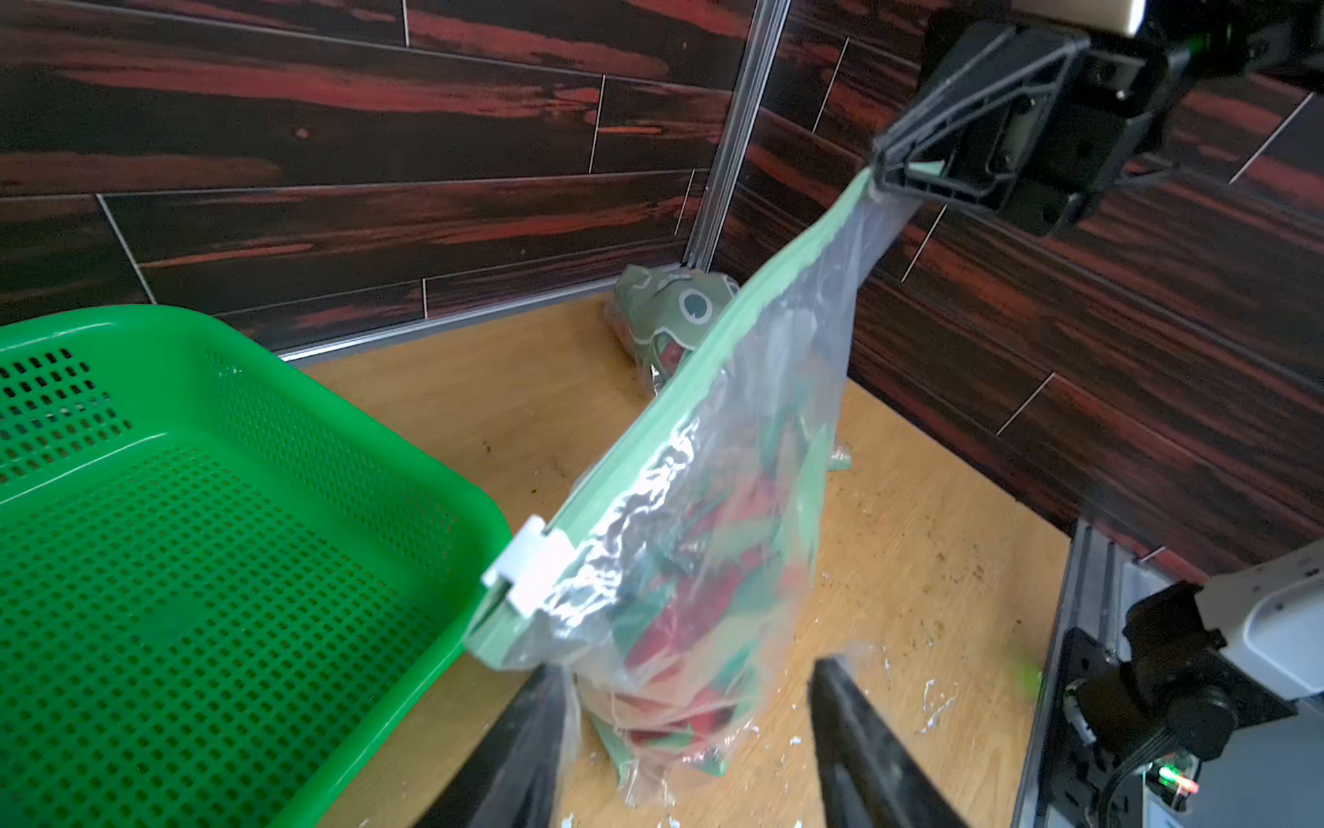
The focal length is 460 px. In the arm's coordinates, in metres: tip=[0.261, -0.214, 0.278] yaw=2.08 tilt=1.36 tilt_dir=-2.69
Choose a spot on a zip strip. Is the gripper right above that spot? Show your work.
Zip strip: pixel (689, 372)
Going straight down, the gripper lands: below the image
Offset right in the image ≈ -0.004 m
Offset up in the image ≈ 0.066 m
Image right, in the arm's axes = (cos(yaw), sin(yaw)) = (cos(2.08), sin(2.08)) = (-0.487, 0.873)
Image up, in the arm's axes = (-sin(yaw), cos(yaw)) = (-0.873, -0.487)
Move = offset right · image right + offset up · image up = -0.004 · (-0.487, 0.873) + 0.066 · (-0.873, -0.487) = (-0.056, -0.036) m
New position = tip + move = (0.261, -0.214) + (-0.056, -0.036) = (0.205, -0.250) m
Distance to move = √((-0.056)² + (-0.036)²) = 0.067 m
Lined up (within 0.02 m)? 0.067 ≥ 0.02, so no
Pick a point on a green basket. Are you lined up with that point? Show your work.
Green basket: pixel (216, 539)
Going straight down, the gripper lands: below the image
Offset right in the image ≈ -0.278 m
Offset up in the image ≈ 0.163 m
Image right, in the arm's axes = (cos(yaw), sin(yaw)) = (cos(2.08), sin(2.08)) = (-0.487, 0.873)
Image up, in the arm's axes = (-sin(yaw), cos(yaw)) = (-0.873, -0.487)
Move = offset right · image right + offset up · image up = -0.278 · (-0.487, 0.873) + 0.163 · (-0.873, -0.487) = (-0.007, -0.322) m
New position = tip + move = (0.261, -0.214) + (-0.007, -0.322) = (0.254, -0.536) m
Distance to move = √((-0.007)² + (-0.322)²) = 0.322 m
Lined up (within 0.02 m)? 0.322 ≥ 0.02, so no
